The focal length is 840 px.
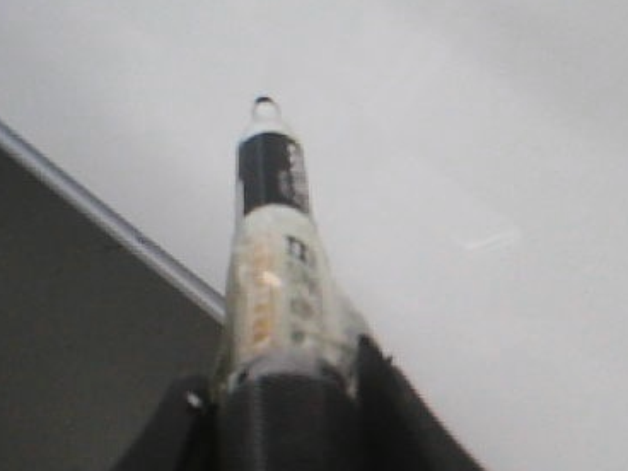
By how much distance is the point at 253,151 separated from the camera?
154 mm

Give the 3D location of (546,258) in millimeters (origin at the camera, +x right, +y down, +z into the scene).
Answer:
(102, 10, 377)

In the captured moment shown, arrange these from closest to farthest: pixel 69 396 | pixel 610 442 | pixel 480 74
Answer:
pixel 480 74, pixel 610 442, pixel 69 396

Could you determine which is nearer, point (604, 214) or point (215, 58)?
point (604, 214)

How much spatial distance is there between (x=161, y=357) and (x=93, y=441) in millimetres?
142

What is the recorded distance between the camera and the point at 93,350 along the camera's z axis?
3.878ft

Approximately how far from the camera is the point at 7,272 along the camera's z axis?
122.0cm

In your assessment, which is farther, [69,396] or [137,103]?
[69,396]

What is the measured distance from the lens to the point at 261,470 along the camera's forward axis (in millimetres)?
90

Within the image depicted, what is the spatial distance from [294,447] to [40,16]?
1.414ft

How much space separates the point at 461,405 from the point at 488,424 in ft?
0.052

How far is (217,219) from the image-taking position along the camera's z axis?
18.33 inches

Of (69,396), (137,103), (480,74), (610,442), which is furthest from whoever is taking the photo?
(69,396)

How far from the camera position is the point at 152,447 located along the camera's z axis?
92 mm

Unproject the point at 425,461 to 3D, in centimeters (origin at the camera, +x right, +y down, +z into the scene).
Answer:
(1.1, 2.3, 8.7)

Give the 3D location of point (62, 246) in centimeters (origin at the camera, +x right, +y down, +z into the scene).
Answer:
(-37.5, 1.7, 124.1)

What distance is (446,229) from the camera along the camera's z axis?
0.396 meters

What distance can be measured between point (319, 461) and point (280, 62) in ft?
1.079

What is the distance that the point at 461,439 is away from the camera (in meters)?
0.446

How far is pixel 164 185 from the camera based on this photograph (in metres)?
0.475

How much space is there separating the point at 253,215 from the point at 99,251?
1.153m

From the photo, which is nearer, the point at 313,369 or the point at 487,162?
the point at 313,369

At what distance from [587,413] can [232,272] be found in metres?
0.319
